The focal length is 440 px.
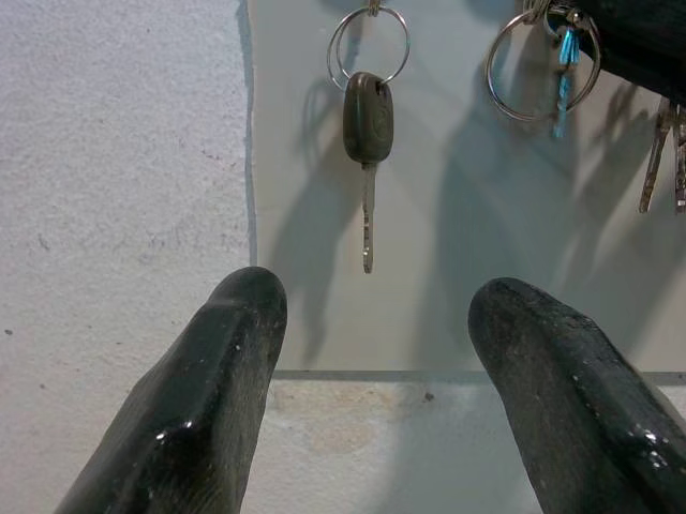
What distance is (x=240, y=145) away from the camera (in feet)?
0.624

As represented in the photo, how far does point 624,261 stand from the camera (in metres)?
0.205

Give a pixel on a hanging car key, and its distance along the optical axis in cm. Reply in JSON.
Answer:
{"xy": [368, 118], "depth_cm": 15.8}

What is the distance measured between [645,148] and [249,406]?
0.196 meters

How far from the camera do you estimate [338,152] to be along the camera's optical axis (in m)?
0.189

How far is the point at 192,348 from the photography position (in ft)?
0.221

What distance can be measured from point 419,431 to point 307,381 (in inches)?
2.74

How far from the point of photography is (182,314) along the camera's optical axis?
0.707 feet

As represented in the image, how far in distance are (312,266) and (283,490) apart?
0.459 ft

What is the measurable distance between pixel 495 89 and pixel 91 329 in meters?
0.220

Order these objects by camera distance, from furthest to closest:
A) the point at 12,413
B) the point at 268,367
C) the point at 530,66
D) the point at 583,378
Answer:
1. the point at 12,413
2. the point at 530,66
3. the point at 268,367
4. the point at 583,378

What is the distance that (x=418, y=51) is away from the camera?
17.4 centimetres

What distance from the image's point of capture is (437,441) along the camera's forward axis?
243 mm

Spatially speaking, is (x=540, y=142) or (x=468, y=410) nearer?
(x=540, y=142)

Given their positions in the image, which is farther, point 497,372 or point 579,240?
point 579,240

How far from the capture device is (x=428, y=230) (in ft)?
0.652

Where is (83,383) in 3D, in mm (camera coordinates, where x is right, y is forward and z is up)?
(-140, 227, -67)

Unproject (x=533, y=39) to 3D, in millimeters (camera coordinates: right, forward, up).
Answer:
(72, 172, 86)
